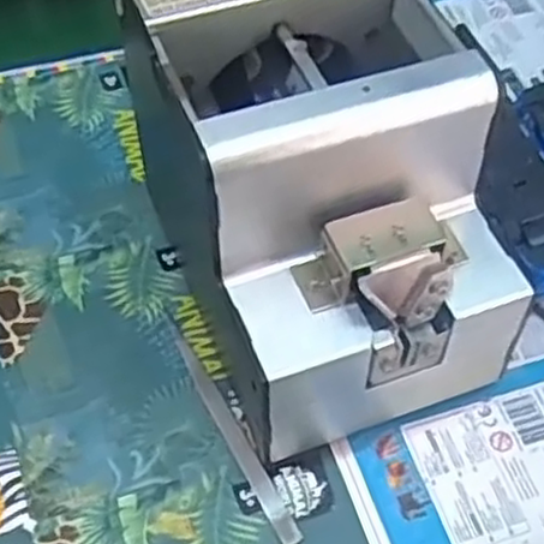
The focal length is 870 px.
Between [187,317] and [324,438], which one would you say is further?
[187,317]

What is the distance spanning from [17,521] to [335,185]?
205mm

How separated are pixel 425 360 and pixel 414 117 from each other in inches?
4.06

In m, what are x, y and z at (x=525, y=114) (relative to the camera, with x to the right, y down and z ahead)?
(0.141, -0.087, 0.487)

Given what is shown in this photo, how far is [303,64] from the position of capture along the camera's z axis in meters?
0.374

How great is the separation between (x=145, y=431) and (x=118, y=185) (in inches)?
6.30

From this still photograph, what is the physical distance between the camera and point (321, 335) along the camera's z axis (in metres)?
0.350

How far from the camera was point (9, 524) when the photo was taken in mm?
384

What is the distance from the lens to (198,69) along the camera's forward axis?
39.2 centimetres

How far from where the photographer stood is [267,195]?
0.369 metres

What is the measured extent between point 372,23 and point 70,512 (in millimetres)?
263

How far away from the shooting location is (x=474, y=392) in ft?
1.398

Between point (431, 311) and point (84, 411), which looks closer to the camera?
point (431, 311)

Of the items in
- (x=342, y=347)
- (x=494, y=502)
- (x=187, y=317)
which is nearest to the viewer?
(x=342, y=347)

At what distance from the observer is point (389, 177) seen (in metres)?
0.375

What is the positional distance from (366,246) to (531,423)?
139 millimetres

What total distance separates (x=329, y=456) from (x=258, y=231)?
115 millimetres

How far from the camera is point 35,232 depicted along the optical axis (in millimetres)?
486

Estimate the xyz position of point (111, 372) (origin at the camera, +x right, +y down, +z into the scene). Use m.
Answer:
(-0.080, 0.050, 0.431)

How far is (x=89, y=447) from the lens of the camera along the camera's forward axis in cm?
40.7

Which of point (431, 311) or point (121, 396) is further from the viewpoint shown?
point (121, 396)

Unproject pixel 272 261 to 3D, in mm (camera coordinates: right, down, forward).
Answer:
(0, -4, 369)

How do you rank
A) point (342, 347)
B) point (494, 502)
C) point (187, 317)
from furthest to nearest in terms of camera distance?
point (187, 317), point (494, 502), point (342, 347)
